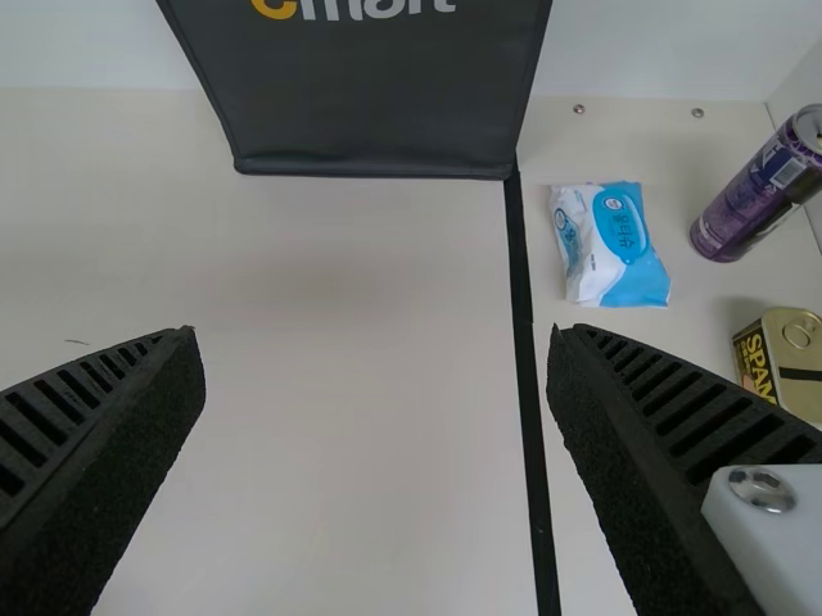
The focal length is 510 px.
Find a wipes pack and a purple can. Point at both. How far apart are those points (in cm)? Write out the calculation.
Wipes pack: pixel (614, 268), depth ≈ 43.8 cm
Purple can: pixel (780, 179), depth ≈ 39.9 cm
Gap in the image plane ≈ 13.7 cm
Depth gap = 43.8 − 39.9 = 3.9 cm
Straight-line distance = √(gap in the image plane² + depth gap²) = √(13.7² + 3.9²) = 14.2 cm
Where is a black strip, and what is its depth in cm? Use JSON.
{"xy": [515, 217], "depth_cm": 52.3}
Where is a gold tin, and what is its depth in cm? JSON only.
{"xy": [777, 352], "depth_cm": 41.2}
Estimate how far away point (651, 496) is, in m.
0.068
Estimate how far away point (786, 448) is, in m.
0.071
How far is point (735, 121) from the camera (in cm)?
58.7
